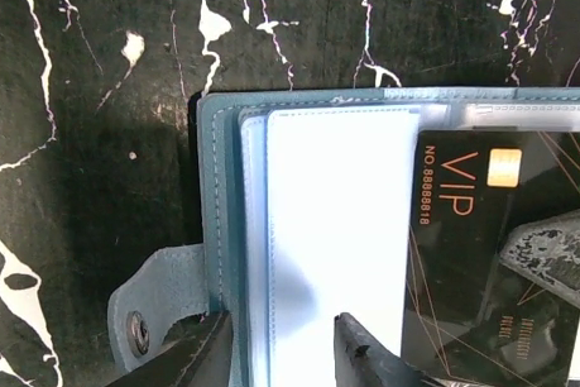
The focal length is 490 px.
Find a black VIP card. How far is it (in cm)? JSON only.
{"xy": [479, 324], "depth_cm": 16.3}
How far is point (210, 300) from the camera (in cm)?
14.5
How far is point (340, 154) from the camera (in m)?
0.14
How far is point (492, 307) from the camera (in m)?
0.16
